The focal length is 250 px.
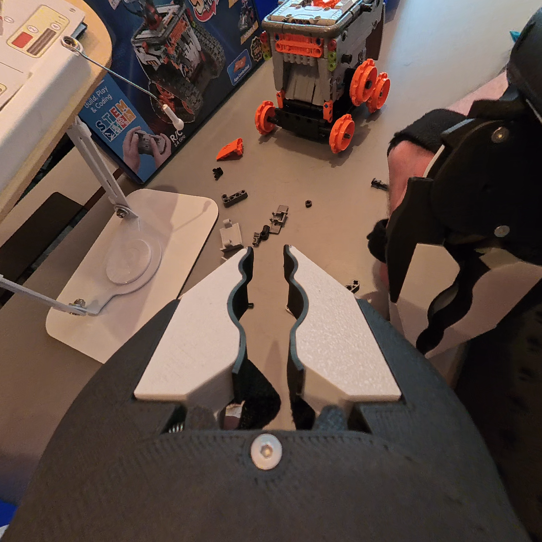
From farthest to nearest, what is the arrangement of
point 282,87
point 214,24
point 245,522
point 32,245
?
point 32,245 → point 214,24 → point 282,87 → point 245,522

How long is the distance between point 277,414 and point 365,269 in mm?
153

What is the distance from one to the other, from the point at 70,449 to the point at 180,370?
0.085 ft

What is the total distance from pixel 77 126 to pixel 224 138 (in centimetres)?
20.3

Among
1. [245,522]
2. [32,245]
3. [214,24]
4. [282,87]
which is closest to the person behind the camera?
[245,522]

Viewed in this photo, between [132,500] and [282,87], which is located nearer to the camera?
[132,500]

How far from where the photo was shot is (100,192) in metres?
0.405

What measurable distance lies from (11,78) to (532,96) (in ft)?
0.924

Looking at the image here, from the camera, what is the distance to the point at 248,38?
0.407m

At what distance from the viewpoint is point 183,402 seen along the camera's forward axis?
0.201ft

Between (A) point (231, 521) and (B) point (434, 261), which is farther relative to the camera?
(B) point (434, 261)

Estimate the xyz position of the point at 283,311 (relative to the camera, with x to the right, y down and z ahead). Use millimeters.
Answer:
(12, 40, 248)

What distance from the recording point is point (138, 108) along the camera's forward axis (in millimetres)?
332

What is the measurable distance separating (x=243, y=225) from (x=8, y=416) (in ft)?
1.089

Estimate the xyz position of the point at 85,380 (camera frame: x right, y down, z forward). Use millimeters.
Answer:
(-199, 117, 267)

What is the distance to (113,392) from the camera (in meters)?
0.063

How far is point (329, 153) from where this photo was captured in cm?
32.1

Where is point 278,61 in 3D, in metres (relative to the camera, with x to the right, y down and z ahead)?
(0.008, -0.228, 0.281)

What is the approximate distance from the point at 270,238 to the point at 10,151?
0.690ft

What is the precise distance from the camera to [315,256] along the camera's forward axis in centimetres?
26.4

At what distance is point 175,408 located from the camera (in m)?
0.060

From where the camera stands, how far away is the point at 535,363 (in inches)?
6.60

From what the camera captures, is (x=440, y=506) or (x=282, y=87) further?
(x=282, y=87)
